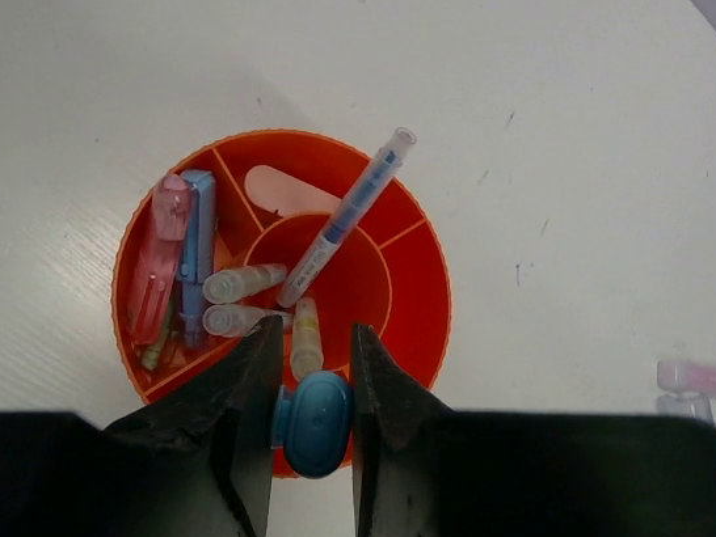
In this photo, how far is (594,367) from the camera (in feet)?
1.316

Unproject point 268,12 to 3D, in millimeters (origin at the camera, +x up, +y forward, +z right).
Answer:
(168, 336, -59)

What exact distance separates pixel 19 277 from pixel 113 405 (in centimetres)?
8.3

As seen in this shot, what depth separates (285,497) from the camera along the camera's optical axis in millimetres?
295

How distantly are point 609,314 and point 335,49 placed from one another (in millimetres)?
291

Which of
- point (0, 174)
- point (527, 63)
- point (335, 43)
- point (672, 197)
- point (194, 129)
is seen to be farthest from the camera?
point (672, 197)

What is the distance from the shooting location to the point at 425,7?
0.387 meters

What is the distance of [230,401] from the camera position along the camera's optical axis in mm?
85

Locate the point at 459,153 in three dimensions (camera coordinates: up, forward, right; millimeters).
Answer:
(83, 380, 74)

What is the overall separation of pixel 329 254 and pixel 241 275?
3.8cm

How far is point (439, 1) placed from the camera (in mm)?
393

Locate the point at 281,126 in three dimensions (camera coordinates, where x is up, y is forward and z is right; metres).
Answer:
(0.091, 0.328, -0.049)

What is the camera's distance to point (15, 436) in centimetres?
3.2

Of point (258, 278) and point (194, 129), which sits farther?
point (194, 129)

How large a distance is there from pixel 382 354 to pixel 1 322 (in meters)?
0.232

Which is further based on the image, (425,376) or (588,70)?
(588,70)

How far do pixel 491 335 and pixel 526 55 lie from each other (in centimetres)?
22.9

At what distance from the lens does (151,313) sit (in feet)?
0.688

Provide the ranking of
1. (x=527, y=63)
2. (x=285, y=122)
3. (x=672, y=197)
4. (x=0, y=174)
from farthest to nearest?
(x=672, y=197) > (x=527, y=63) > (x=285, y=122) > (x=0, y=174)

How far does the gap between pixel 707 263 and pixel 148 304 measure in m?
0.478

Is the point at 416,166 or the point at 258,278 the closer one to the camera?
the point at 258,278

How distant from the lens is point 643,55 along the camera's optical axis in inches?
18.75

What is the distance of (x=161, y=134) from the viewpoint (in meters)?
0.297
